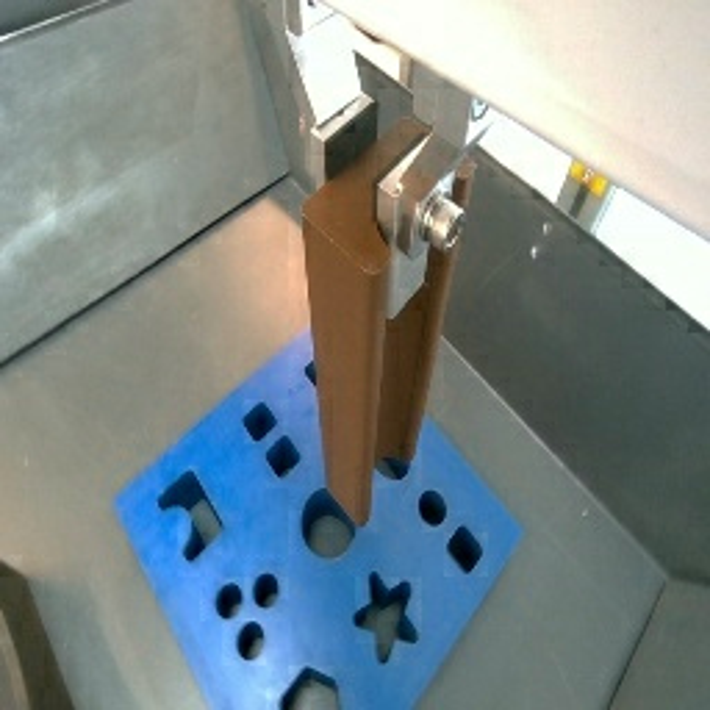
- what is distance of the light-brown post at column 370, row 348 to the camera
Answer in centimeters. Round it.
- ~13 cm.
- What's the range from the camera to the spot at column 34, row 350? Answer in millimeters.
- ~448 mm.
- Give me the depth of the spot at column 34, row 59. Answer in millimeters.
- ~419 mm.
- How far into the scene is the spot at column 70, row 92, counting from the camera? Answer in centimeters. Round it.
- ~44 cm.
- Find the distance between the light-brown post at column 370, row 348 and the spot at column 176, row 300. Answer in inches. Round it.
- ~16 in.
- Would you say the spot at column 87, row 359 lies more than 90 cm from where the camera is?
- No.
